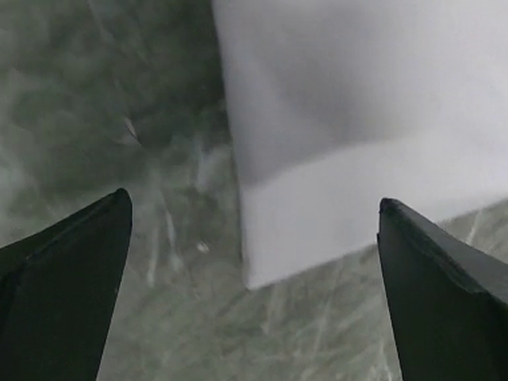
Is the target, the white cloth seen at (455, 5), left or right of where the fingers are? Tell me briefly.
The white cloth? right.
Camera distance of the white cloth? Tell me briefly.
Approximately 18.3 cm.
